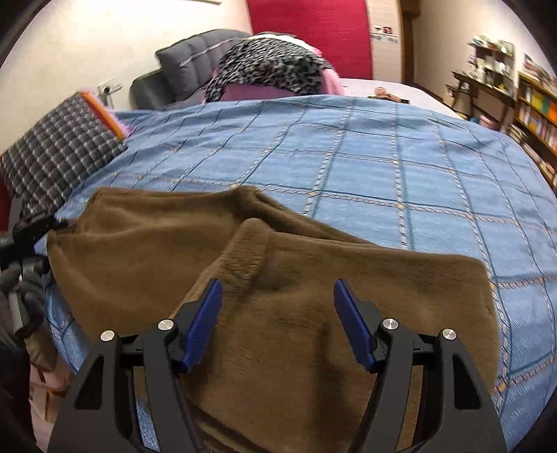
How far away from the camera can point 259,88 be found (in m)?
0.86

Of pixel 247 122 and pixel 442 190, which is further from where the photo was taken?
pixel 247 122

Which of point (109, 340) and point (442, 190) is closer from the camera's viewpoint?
point (109, 340)

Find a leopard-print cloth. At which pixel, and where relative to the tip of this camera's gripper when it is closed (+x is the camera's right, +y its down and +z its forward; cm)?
(268, 66), offset (-3.7, -80.7, 67.9)

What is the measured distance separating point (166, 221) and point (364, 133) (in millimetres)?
440

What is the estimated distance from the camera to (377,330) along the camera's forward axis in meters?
0.07

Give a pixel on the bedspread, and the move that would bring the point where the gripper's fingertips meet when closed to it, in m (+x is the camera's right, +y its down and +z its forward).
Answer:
(383,174), offset (0.177, -0.125, 0.187)

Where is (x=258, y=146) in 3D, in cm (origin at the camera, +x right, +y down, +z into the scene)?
(-3.8, -17.3, 43.0)

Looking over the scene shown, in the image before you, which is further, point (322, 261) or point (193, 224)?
point (193, 224)

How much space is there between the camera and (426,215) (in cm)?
24.3

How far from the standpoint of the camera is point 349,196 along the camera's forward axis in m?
0.29

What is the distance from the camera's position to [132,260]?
0.22 meters

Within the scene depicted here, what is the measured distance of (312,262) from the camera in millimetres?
155

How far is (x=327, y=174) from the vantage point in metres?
0.33

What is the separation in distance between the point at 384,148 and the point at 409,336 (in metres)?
0.41

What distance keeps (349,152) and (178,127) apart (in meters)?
0.54

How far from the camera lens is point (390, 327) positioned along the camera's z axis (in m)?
0.07

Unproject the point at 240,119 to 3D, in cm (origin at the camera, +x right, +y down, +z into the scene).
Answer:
(-10.3, -31.1, 55.1)

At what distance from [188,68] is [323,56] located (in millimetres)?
2297

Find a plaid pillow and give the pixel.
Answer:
(59,157)

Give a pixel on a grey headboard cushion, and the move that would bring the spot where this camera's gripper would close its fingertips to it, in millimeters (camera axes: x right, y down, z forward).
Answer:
(195,56), offset (-559, -1226, 912)

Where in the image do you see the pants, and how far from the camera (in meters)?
(146, 251), 0.231 meters
